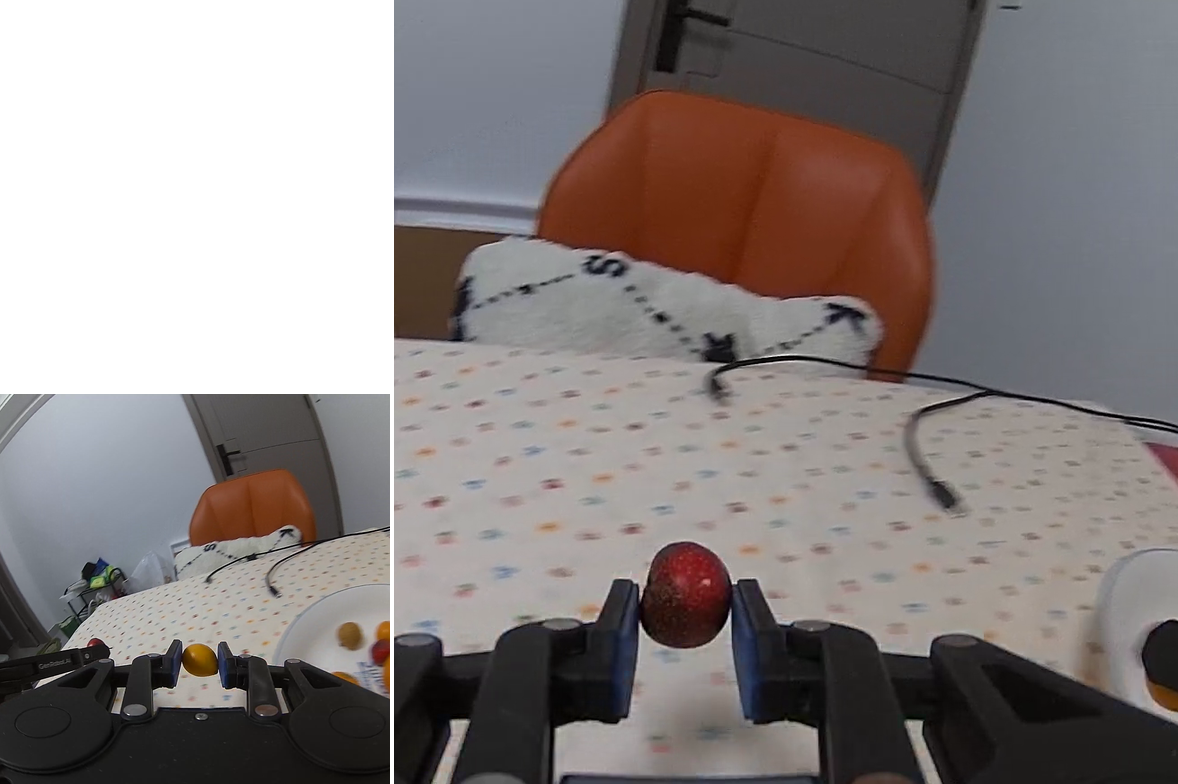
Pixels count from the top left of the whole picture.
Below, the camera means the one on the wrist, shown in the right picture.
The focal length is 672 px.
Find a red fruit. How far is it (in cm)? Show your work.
Location: (687, 595)
Edges: (675, 649), (699, 546)
Size in pixels = sqrt((699 - 675)^2 + (649 - 546)^2) = 106 px
True size ≈ 2.3 cm
Depth = focal length * true size / size in pixels = 672 * 2.3 / 106 = 14.6 cm
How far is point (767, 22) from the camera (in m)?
1.334
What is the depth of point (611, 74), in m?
1.353
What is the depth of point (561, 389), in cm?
38.4
